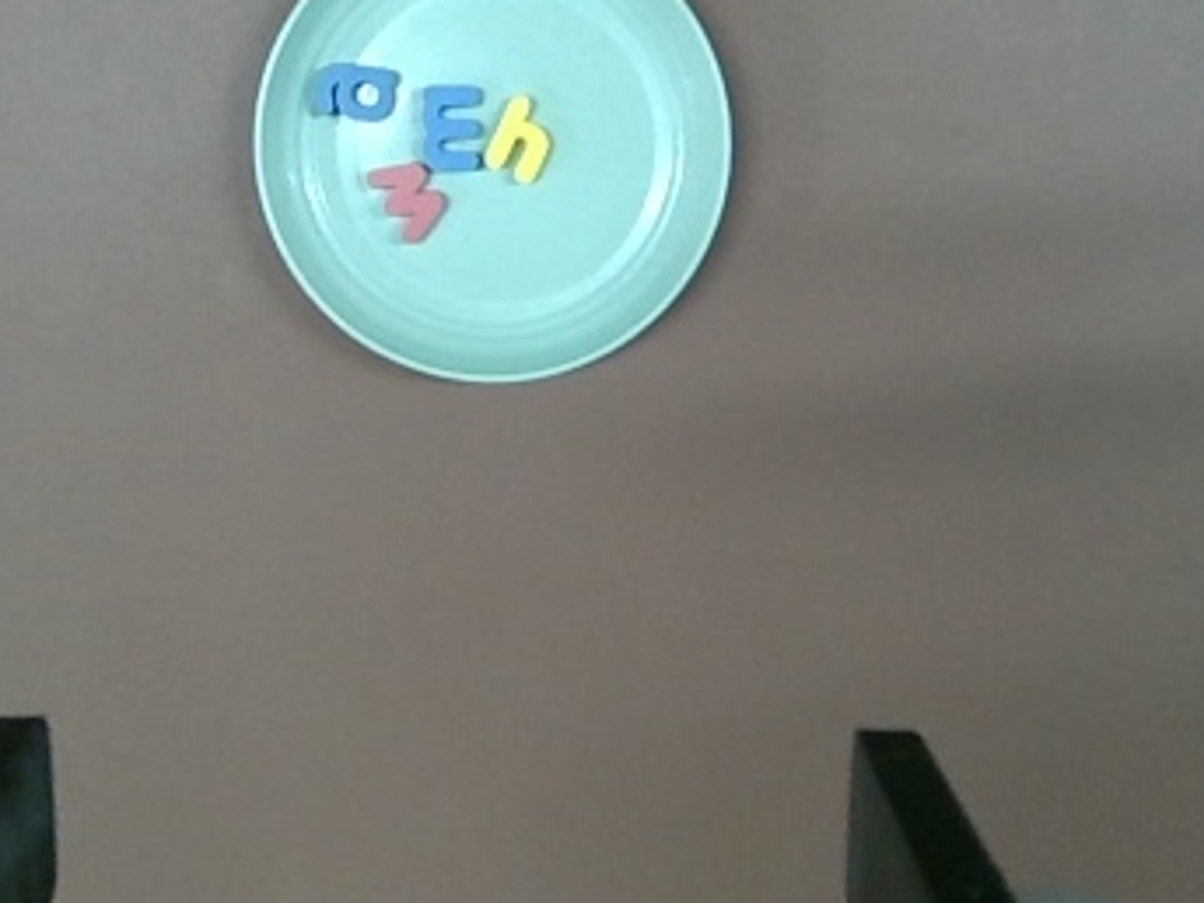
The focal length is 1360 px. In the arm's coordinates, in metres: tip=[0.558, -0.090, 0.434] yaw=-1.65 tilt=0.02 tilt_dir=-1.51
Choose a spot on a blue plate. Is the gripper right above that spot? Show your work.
Blue plate: pixel (509, 232)
Where the gripper would land: (493, 346)
Offset right in the picture ≈ 0.007 m
Offset up in the picture ≈ 0.049 m
Picture right, in the arm's axes = (cos(yaw), sin(yaw)) = (cos(-1.65), sin(-1.65)) = (-0.079, -0.997)
Picture up, in the arm's axes = (-sin(yaw), cos(yaw)) = (0.997, -0.079)
Move = offset right × picture right + offset up × picture up = 0.007 × (-0.079, -0.997) + 0.049 × (0.997, -0.079) = (0.048, -0.011) m
Goal = tip + move = (0.558, -0.090) + (0.048, -0.011) = (0.606, -0.101) m
Distance to move = √(0.048² + (-0.011)²) = 0.049 m
Lined up (within 0.02 m)? 0.049 ≥ 0.02, so no
